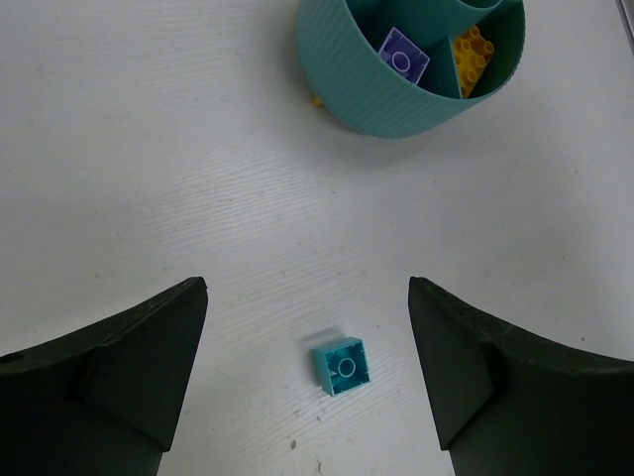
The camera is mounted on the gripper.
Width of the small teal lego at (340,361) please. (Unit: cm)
About 3.6 cm.
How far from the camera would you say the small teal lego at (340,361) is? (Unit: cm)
About 27.2 cm.
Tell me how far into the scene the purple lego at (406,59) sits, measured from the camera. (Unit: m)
About 0.242 m.
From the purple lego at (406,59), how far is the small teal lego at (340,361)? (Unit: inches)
About 8.1 in.
